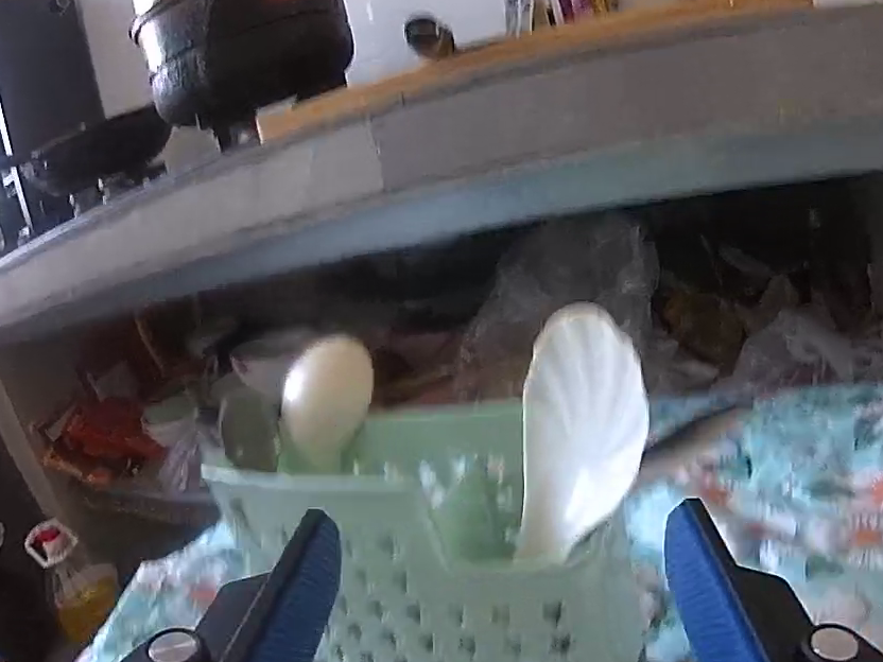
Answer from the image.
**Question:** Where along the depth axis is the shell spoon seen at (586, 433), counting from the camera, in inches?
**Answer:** 8.8 inches from the camera.

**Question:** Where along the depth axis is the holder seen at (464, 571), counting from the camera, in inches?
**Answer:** 8.7 inches from the camera.

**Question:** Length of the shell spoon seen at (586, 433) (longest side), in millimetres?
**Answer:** Roughly 82 millimetres at its longest.

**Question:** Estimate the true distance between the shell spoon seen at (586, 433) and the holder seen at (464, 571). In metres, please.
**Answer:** Straight line: 0.065 metres.

